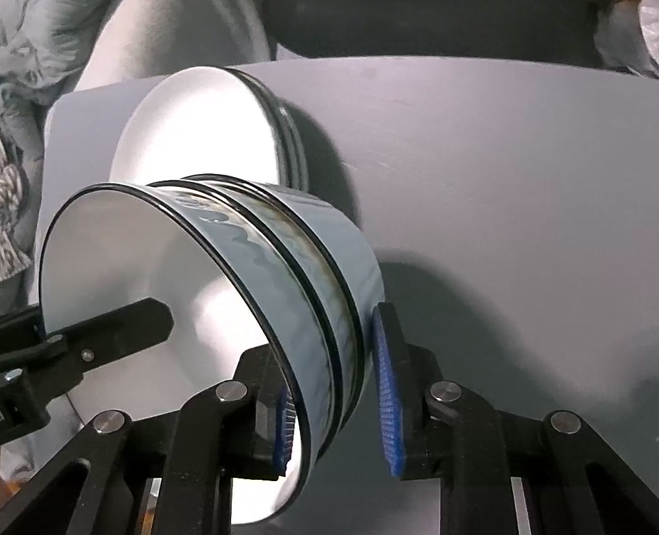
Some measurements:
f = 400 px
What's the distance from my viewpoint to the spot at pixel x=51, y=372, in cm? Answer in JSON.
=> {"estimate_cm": 12}
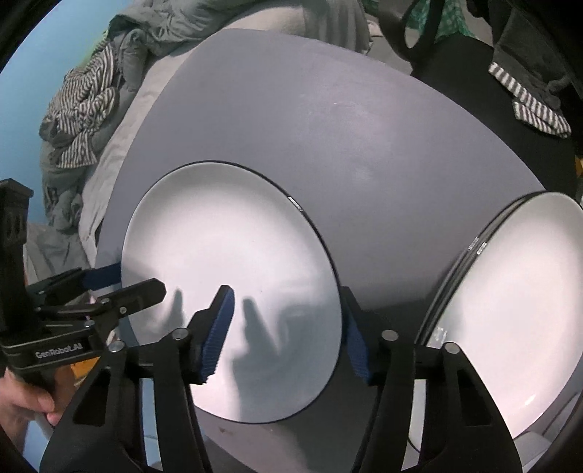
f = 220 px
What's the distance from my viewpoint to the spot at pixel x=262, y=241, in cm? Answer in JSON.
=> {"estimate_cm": 13}
